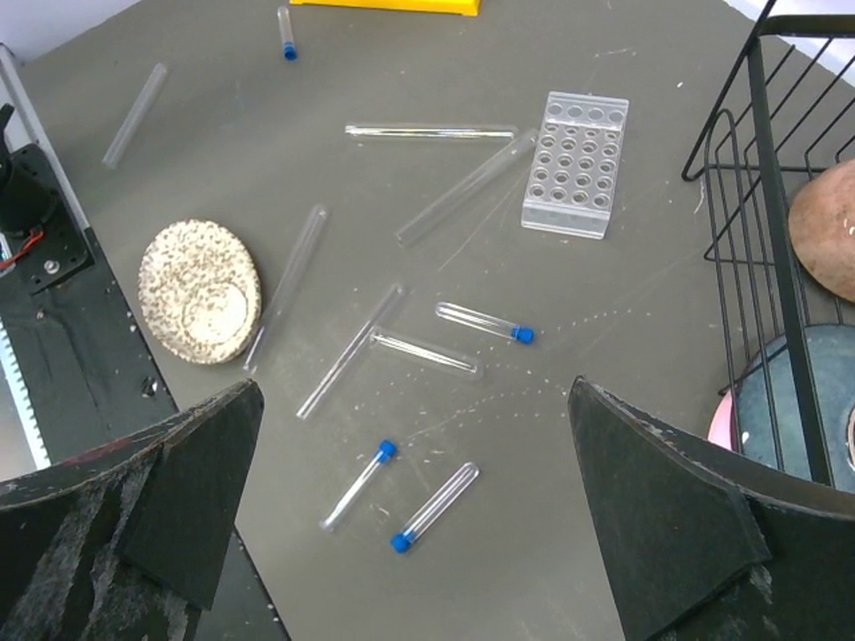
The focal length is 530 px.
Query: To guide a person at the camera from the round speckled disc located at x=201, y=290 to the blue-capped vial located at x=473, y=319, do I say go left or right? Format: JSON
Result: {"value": "right"}
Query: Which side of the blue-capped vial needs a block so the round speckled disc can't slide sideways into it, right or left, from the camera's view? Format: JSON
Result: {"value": "left"}
